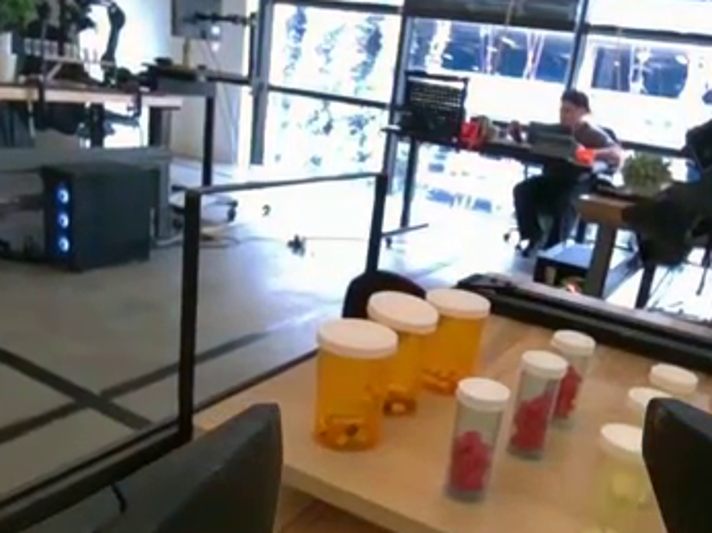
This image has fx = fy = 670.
Give the lateral move that would center the gripper on the small bottle @ (481,392). Give it in centimeters. Reply in plain English.
Looks like 2.7 cm to the right.
Compute the distance along the gripper's forward axis from the finger tips to the small bottle @ (481,392). Give it in centimeters. Reply in plain English.
19.3 cm.
Tell me how much farther the gripper must advance to line up with the white cap @ (399,308). Give it in centimeters. Reply in plain English.
It's 30.4 cm.
Please say whether the white cap @ (399,308) lies to the right of the robot's hand. Write 1 for yes and 0 for no.
0
